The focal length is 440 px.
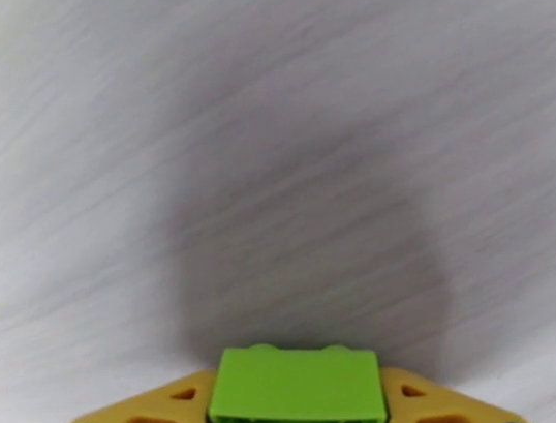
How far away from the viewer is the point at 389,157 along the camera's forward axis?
2.93 inches

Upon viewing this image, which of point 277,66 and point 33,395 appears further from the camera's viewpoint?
point 33,395

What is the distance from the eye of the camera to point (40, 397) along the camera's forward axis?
11.9cm

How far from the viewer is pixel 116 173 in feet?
0.271

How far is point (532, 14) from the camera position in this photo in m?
0.060

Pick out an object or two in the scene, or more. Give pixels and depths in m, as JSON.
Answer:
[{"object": "tabletop", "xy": [307, 63], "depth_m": 0.070}, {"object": "light-green lego", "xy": [296, 386], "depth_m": 0.071}]

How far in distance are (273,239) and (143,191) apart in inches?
1.07

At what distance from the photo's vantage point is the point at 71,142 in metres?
0.081

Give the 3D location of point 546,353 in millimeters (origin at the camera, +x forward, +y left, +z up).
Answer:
(87, -65, -37)

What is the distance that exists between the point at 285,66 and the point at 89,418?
0.073 meters

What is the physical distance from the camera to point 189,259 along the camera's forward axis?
8.8 centimetres

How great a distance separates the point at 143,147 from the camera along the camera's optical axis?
0.261ft

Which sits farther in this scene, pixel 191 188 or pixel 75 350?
pixel 75 350

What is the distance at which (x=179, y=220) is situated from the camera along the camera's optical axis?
0.277ft

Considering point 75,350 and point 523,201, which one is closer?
point 523,201

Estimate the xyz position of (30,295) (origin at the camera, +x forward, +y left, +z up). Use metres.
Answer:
(0.100, 0.066, -0.023)

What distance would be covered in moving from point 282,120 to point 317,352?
0.140ft

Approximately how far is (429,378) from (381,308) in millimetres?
25
